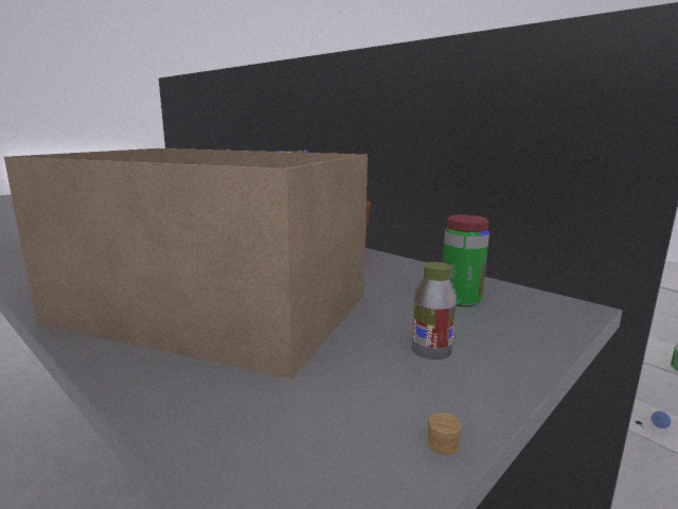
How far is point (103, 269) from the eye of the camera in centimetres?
52.5

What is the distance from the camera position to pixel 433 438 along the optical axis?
36.4cm

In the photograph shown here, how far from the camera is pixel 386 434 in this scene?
15.24 inches

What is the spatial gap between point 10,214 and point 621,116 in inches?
62.62

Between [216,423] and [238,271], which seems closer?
[216,423]

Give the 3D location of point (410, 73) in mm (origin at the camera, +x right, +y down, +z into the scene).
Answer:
(182, -460, 1128)

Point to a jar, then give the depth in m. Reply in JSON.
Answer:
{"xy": [466, 257], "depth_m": 0.638}

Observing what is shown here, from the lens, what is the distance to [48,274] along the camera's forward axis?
56.1 cm

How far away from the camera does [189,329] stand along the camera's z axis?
1.648ft

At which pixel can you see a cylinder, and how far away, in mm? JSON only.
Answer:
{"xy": [444, 434], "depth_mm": 357}

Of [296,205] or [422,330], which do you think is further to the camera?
[422,330]

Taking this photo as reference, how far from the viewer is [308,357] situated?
509 mm

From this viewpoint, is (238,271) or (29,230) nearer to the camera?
(238,271)

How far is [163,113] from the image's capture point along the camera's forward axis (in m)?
2.049

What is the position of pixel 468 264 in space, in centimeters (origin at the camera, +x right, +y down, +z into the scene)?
(18.8, 1.5, 64.0)

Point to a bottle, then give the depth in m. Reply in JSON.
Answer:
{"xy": [434, 313], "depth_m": 0.497}

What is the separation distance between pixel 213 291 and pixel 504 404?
0.318 meters

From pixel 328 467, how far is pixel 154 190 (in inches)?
12.76

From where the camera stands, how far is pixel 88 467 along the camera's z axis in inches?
62.16

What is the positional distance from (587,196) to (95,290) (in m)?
0.897
